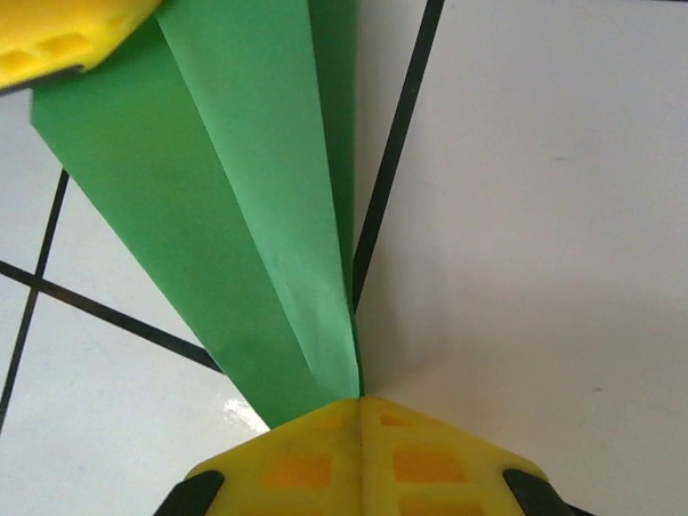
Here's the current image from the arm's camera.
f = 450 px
The estimated depth of the paper at <259, 208> from the camera is 0.10 m.
Looking through the camera, pixel <67, 349> is about 0.13 m away.
Measured from the camera, pixel <383, 78> is 0.10 m away.
Pixel <503, 363> is at a depth of 0.09 m.
